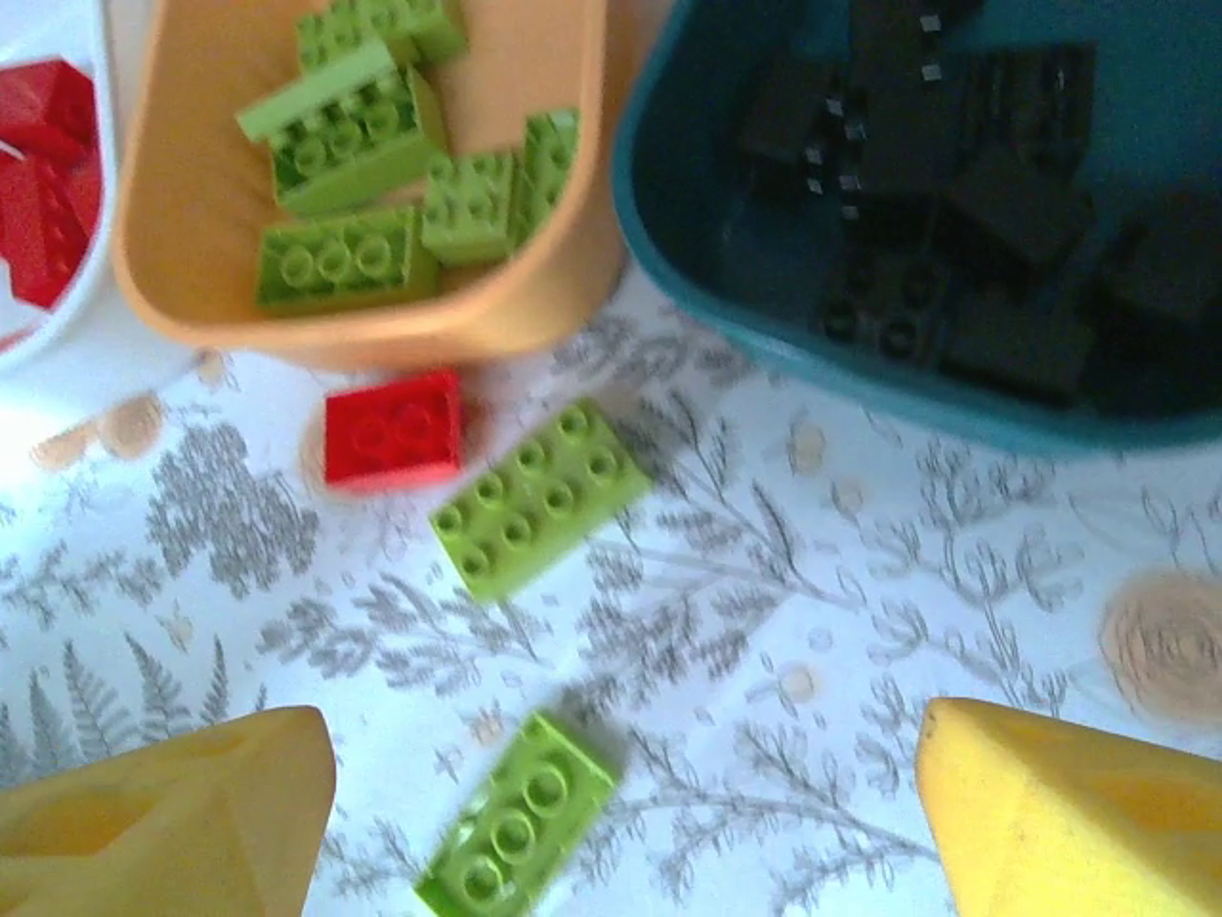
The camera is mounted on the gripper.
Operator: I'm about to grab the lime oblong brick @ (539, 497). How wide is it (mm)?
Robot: Something like 35 millimetres.
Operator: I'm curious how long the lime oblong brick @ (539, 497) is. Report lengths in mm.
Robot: It's 62 millimetres long.
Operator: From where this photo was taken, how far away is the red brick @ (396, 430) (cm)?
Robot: Depth: 24.1 centimetres.
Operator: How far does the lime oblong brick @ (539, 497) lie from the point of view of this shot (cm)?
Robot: It's roughly 22.2 centimetres from the lens.
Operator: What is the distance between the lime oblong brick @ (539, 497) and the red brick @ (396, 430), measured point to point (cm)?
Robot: It's about 5.6 centimetres.
